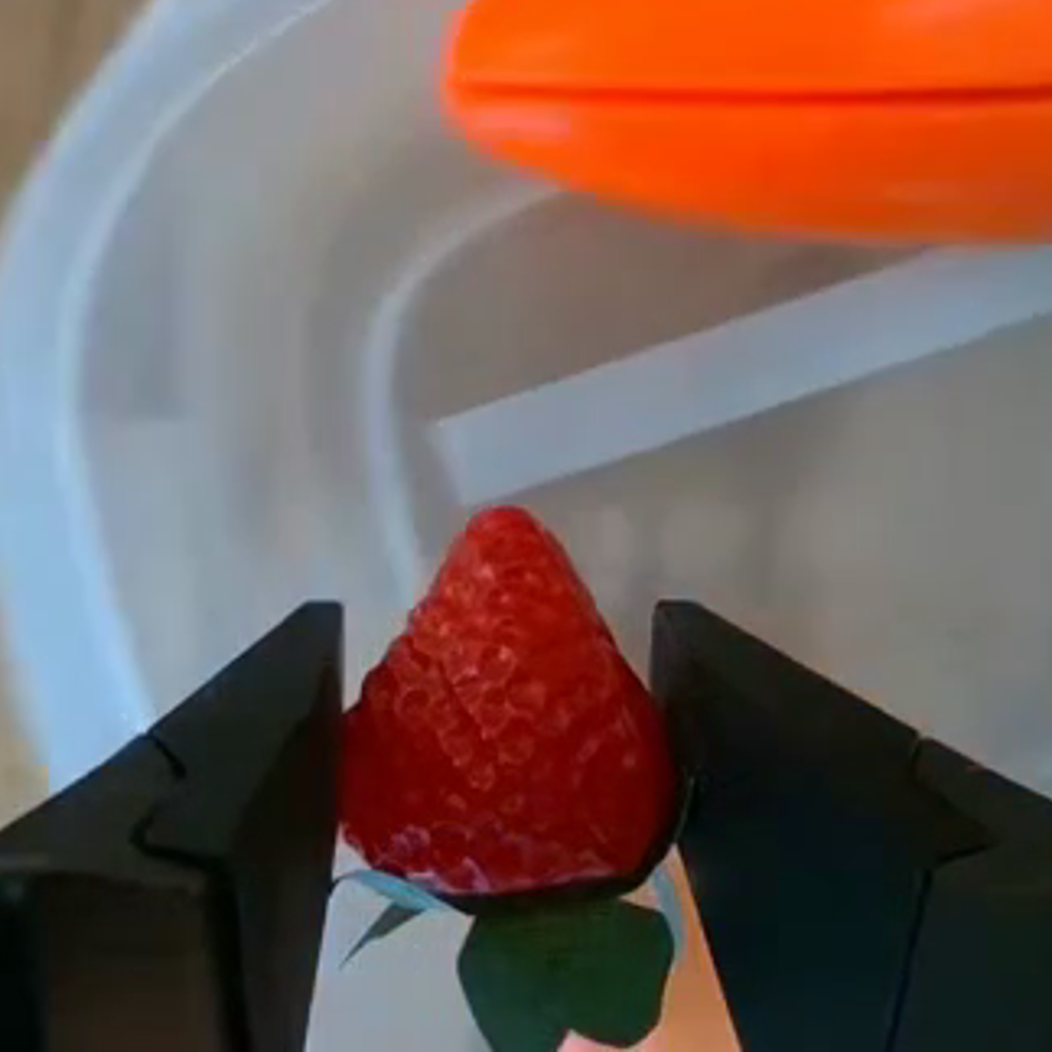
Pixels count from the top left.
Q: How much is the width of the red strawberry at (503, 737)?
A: 1.0 in
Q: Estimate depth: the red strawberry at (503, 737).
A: 3.4 in
